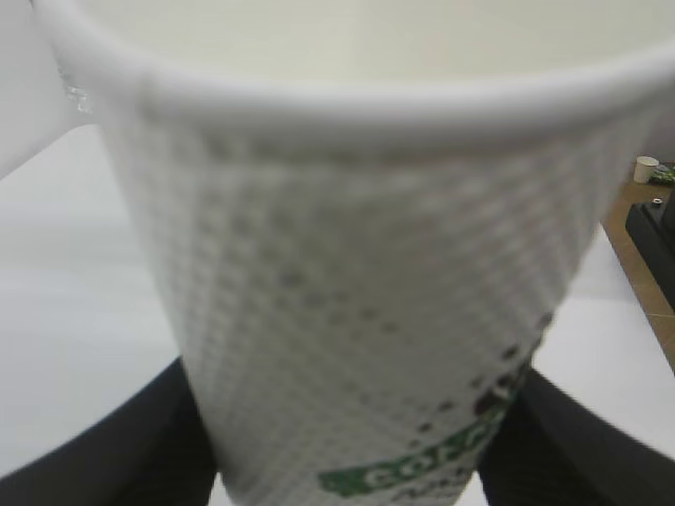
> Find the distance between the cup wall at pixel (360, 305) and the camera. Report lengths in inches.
Approx. 2.1 inches.
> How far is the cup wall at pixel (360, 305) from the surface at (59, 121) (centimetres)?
Approx. 66.5 centimetres.
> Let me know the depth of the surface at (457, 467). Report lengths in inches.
Approx. 3.3 inches.
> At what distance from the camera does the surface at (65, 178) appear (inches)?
Approx. 20.9 inches.
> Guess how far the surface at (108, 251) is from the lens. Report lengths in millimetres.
Approx. 427 millimetres.
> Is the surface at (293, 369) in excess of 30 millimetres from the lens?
Yep.
